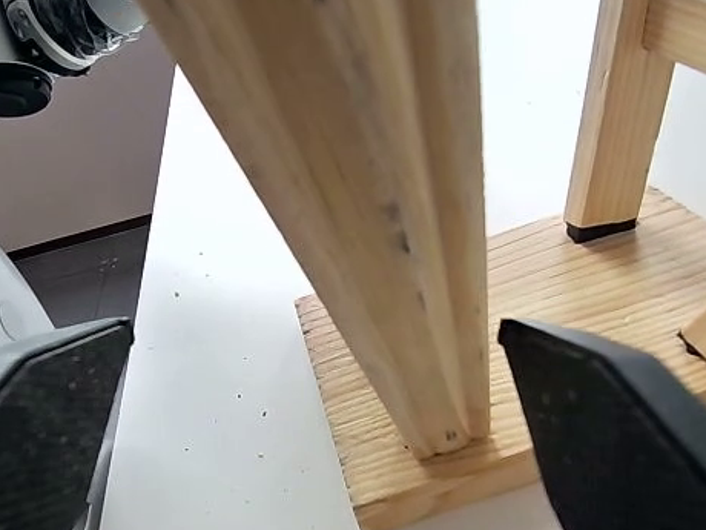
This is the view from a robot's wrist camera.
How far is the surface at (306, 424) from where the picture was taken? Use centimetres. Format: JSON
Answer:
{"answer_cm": 24.8}
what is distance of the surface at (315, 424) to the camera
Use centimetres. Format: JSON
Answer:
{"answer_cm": 24.6}
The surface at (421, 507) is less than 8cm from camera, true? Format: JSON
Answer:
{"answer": false}
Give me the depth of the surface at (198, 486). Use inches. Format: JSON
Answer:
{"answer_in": 9.2}
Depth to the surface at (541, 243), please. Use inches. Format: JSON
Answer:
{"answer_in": 10.9}
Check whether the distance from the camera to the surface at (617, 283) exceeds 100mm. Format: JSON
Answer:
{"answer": true}
